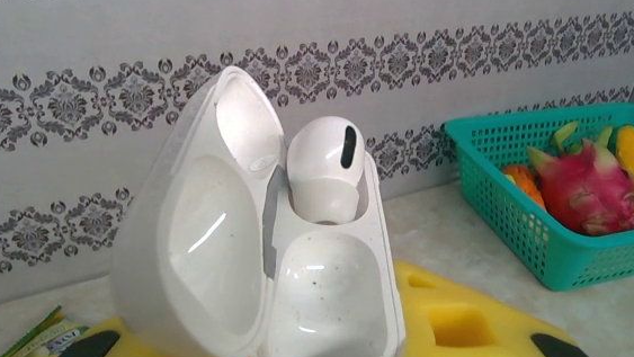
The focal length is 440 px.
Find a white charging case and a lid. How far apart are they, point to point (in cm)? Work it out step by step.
White charging case: pixel (223, 277), depth: about 5.8 cm
Lid: pixel (190, 275), depth: about 5.4 cm
Gap in the image plane: about 0.4 cm
Depth gap = 5.8 - 5.4 = 0.4 cm
Straight-line distance = sqrt(gap in the image plane^2 + depth gap^2) = sqrt(0.4^2 + 0.4^2) = 0.6 cm
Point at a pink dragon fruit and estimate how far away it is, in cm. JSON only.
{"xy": [589, 194], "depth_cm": 51.0}
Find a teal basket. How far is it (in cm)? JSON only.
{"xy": [566, 260], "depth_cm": 43.9}
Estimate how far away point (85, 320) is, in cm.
43.6
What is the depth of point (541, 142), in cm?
65.9
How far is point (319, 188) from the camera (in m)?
0.080
